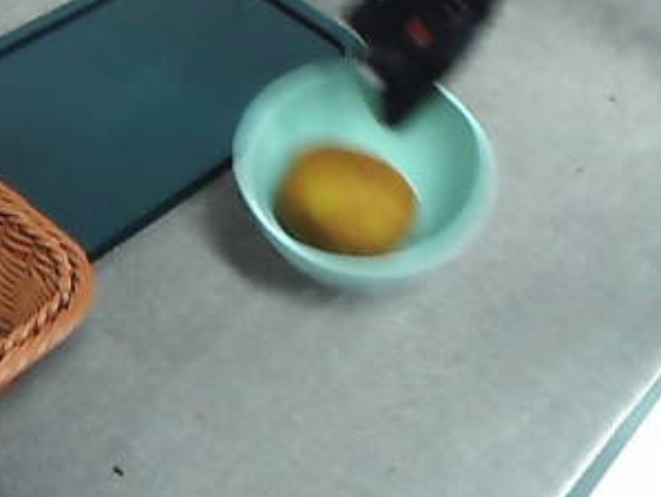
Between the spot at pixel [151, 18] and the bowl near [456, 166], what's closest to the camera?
bowl near [456, 166]

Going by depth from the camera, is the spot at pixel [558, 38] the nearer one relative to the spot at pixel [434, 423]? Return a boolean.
False

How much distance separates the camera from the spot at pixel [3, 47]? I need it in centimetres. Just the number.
61

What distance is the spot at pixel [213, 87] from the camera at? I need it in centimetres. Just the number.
61

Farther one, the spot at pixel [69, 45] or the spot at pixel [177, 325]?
spot at pixel [69, 45]

